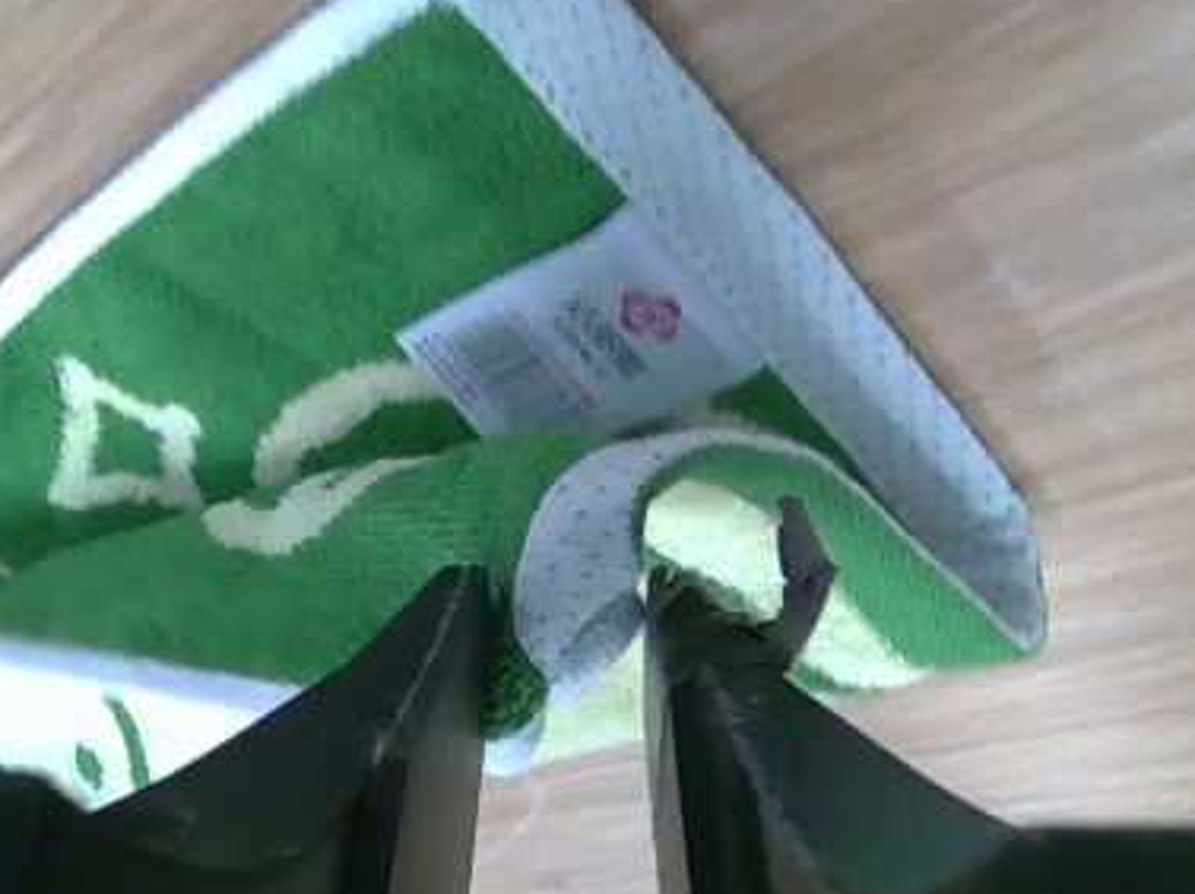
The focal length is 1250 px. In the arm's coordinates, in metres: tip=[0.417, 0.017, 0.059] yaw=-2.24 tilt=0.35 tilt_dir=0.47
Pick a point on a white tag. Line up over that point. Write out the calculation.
White tag: at (597, 337)
Spot straight below the gripper: (561, 582)
Gap right in the image ≈ -0.010 m (measured in the arm's xy plane; from this camera angle, the point appears right of the landing spot)
Gap up in the image ≈ 0.004 m
Image right, in the arm's axes = (cos(yaw), sin(yaw)) = (cos(-2.24), sin(-2.24)) = (-0.620, -0.784)
Image up, in the arm's axes = (-sin(yaw), cos(yaw)) = (0.784, -0.620)
Move = gap right × image right + gap up × image up = -0.010 × (-0.620, -0.784) + 0.004 × (0.784, -0.620) = (0.009, 0.005) m
Goal = tip + move = (0.417, 0.017) + (0.009, 0.005) = (0.426, 0.022) m
Length of the move = √(0.009² + 0.005²) = 0.010 m
Lined up already (within 0.02 m)? 0.010 < 0.02, so yes
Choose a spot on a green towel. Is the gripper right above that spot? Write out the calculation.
Green towel: at (458, 290)
Spot straight below the gripper: (561, 582)
Gap right in the image ≈ -0.031 m
Gap up in the image ≈ 0.007 m
Image right, in the arm's axes = (cos(yaw), sin(yaw)) = (cos(-2.24), sin(-2.24)) = (-0.620, -0.784)
Image up, in the arm's axes = (-sin(yaw), cos(yaw)) = (0.784, -0.620)
Move = gap right × image right + gap up × image up = -0.031 × (-0.620, -0.784) + 0.007 × (0.784, -0.620) = (0.025, 0.020) m
Goal = tip + move = (0.417, 0.017) + (0.025, 0.020) = (0.442, 0.037) m
Length of the move = √(0.025² + 0.020²) = 0.032 m
Lined up (within 0.02 m)? 0.032 ≥ 0.02, so no
